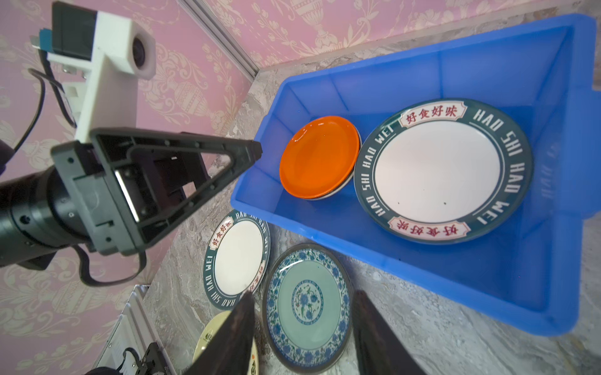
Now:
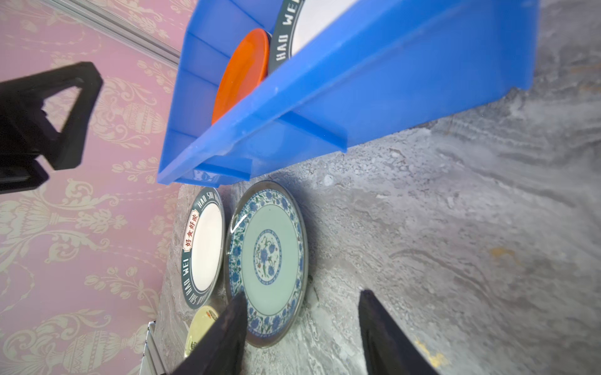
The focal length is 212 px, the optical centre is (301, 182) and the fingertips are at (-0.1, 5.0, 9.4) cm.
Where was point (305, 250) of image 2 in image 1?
[348, 318]
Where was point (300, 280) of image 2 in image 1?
[338, 337]
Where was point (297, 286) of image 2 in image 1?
[333, 340]
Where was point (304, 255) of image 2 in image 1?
[347, 322]
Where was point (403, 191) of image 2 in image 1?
[431, 319]
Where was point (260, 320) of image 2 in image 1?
[292, 348]
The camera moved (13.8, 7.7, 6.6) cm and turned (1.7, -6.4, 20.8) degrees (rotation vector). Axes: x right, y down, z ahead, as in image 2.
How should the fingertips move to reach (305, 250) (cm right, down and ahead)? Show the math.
In image 1: (348, 318)
Lens distortion: small
Without the rotation = (348, 318) rotated by (-1.7, 6.4, -20.8) degrees = (424, 302)
Disparity in x = 424 - 305 = 119 px
Pixels from centre = 424 - 301 = 123 px
Depth = (focal length * move right - pixels from centre * move ahead) / disparity = (212 * 13.8 - 123 * 6.6) / 119 = (2925.6 - 811.8) / 119 = 2113.8 / 119 = 17.8 cm
Right of the camera ≈ 0.3 cm
Down from the camera ≈ 5.3 cm
From the fingertips = (right, down, depth) - fingertips = (0.3, 5.3, 17.8) - (-0.1, 5.0, 9.4) = (0.4, 0.3, 8.4) cm
Between the fingers? no
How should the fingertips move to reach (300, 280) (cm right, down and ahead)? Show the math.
In image 1: (338, 337)
Lens distortion: small
Without the rotation = (338, 337) rotated by (-1.7, 6.4, -20.8) degrees = (422, 324)
Disparity in x = 422 - 300 = 122 px
Pixels from centre = 422 - 301 = 121 px
Depth = (focal length * move right - pixels from centre * move ahead) / disparity = (212 * 13.8 - 121 * 6.6) / 122 = (2925.6 - 798.6) / 122 = 2127 / 122 = 17.4 cm
Right of the camera ≈ -0.2 cm
Down from the camera ≈ 7.6 cm
From the fingertips = (right, down, depth) - fingertips = (-0.2, 7.6, 17.4) - (-0.1, 5.0, 9.4) = (-0.1, 2.6, 8.0) cm
Between the fingers? no
